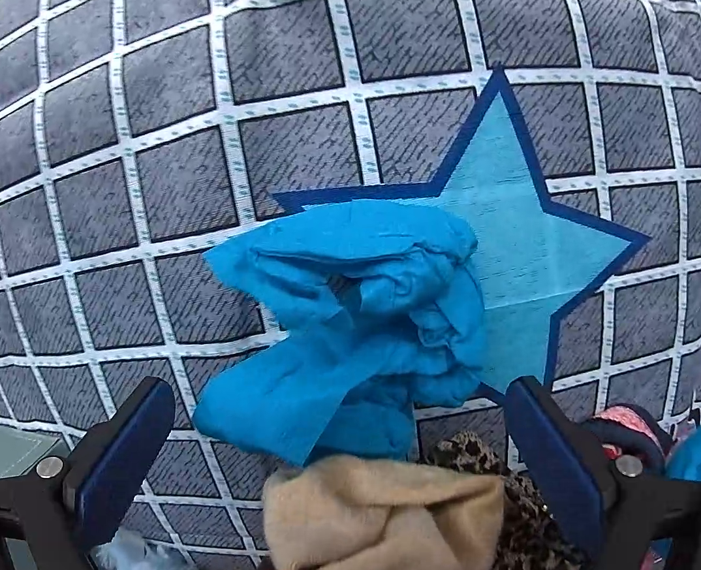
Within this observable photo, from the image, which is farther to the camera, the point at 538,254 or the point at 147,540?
the point at 147,540

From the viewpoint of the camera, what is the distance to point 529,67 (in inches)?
4.60

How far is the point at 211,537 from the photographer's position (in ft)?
0.51

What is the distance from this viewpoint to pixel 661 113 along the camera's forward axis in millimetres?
117

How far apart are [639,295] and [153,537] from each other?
0.25 m

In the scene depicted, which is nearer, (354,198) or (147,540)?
(354,198)

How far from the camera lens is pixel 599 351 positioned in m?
0.14

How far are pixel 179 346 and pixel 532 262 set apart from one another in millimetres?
131

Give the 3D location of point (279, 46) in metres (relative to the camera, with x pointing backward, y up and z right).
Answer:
(-0.117, 0.080, -0.024)

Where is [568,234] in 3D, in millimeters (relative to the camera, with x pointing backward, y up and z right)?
(-129, 18, 79)

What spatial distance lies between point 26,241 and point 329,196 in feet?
0.43

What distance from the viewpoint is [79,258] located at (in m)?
0.13

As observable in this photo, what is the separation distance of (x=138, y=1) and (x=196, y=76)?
49 mm

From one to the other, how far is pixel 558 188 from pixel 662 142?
0.06 meters

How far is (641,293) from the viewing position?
0.13 m

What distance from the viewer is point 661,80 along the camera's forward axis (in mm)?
114

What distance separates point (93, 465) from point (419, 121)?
0.13 meters

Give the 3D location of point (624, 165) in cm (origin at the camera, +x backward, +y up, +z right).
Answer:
(-12.2, 4.4, 10.5)

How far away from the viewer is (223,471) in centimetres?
14.9

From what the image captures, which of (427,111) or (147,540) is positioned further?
(147,540)

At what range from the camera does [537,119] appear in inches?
4.75
